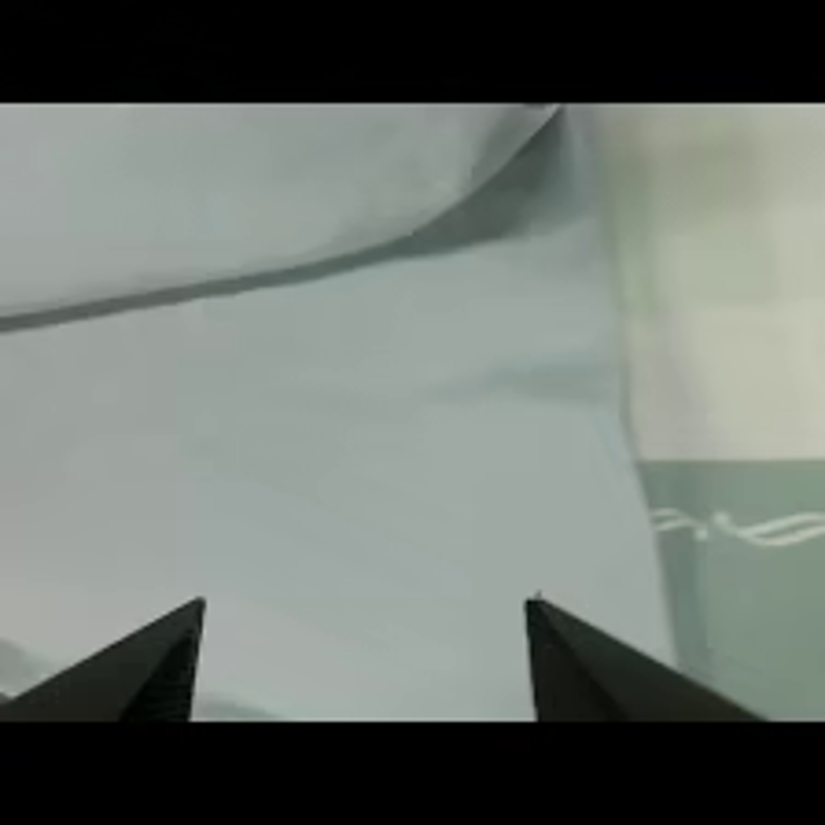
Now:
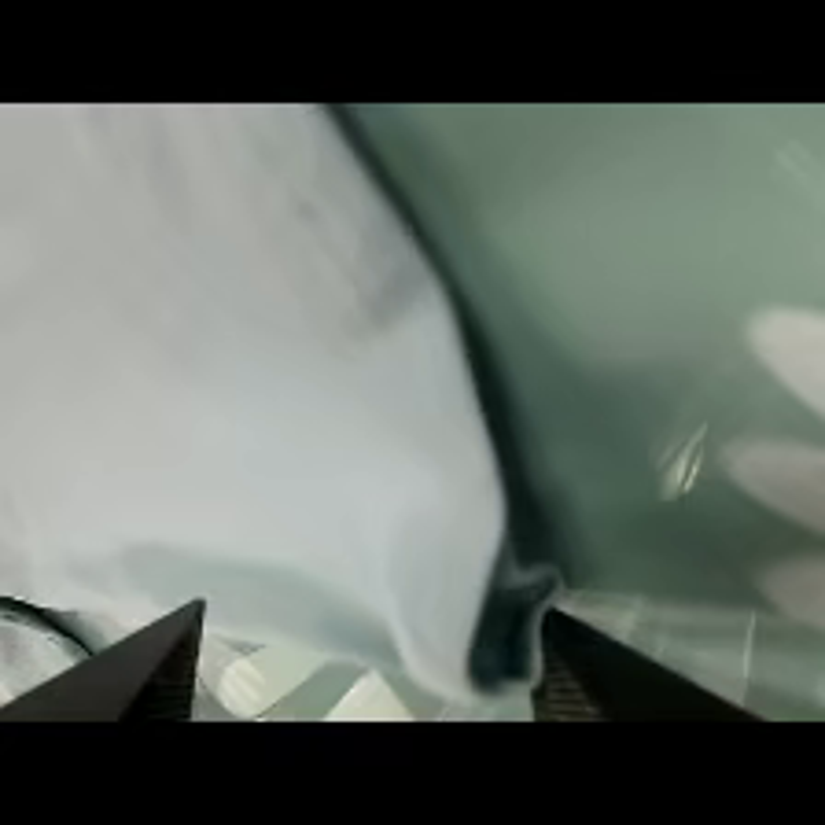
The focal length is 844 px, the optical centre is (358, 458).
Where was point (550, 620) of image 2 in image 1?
on the gripper
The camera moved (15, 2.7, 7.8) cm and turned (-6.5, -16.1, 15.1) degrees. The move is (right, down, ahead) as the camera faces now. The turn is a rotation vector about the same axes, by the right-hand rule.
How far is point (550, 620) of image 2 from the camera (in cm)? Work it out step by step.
Match in image 1: it moves with the camera, so can't triangulate
Depth ≈ 18.1 cm
